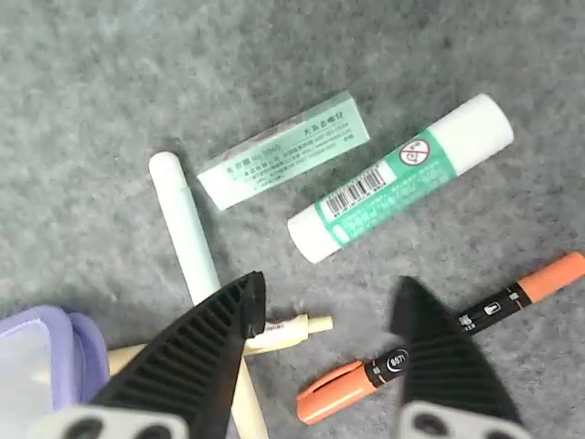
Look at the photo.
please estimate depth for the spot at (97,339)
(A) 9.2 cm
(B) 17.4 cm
(B) 17.4 cm
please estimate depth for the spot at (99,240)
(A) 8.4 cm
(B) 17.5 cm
(B) 17.5 cm
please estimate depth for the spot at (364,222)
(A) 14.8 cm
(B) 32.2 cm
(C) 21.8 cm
(A) 14.8 cm
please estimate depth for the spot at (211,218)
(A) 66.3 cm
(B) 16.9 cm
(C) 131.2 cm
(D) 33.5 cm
(B) 16.9 cm
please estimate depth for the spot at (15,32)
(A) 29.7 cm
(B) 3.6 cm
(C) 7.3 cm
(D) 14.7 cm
(D) 14.7 cm
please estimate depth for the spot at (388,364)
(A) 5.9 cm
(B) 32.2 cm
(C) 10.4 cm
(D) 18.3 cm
(D) 18.3 cm
